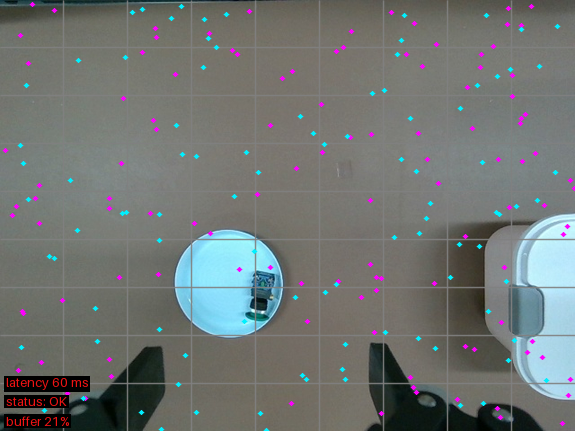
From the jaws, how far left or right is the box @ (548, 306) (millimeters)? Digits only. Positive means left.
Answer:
-327
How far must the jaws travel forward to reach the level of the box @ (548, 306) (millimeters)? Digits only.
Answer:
255
